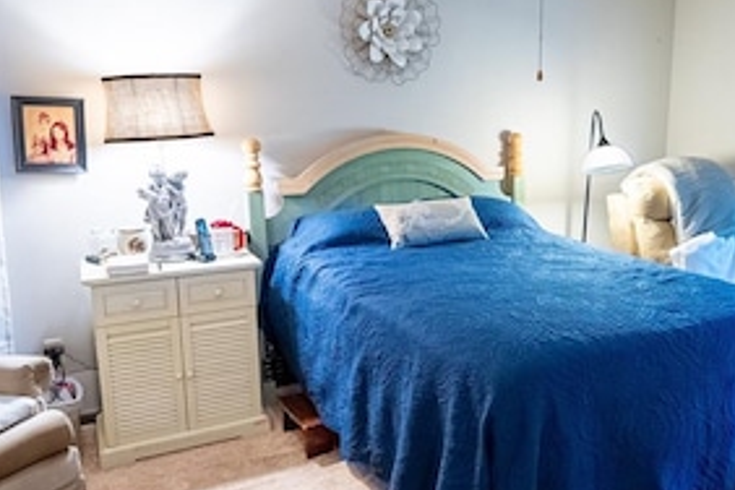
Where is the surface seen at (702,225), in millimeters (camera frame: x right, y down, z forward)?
(1794, -104, 3540)

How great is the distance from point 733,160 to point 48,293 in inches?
155

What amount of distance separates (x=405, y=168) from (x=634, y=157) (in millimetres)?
1813

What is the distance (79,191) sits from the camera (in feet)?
11.1

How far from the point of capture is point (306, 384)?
3132 millimetres

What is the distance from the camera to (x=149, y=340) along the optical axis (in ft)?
10.1

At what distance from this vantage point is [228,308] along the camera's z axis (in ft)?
10.5

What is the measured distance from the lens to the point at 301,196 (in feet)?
12.0

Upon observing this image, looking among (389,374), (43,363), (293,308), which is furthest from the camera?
(293,308)

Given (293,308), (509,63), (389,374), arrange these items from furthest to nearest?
(509,63), (293,308), (389,374)

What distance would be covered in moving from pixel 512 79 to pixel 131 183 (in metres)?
2.22

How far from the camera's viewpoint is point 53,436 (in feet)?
8.03

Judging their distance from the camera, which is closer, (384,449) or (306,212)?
(384,449)

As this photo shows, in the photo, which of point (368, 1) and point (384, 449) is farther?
point (368, 1)

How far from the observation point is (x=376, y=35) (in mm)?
3734

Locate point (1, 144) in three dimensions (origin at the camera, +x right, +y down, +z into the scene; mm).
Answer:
(-1550, -437, 3230)

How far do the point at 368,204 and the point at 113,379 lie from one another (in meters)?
1.50

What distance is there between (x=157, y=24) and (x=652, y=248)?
9.08ft

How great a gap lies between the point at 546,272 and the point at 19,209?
7.63ft

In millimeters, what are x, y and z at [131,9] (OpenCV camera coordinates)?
(-1047, -1077, 3322)

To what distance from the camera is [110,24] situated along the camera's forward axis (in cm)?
330

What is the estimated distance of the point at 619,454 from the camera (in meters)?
1.97

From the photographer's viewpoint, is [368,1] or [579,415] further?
[368,1]
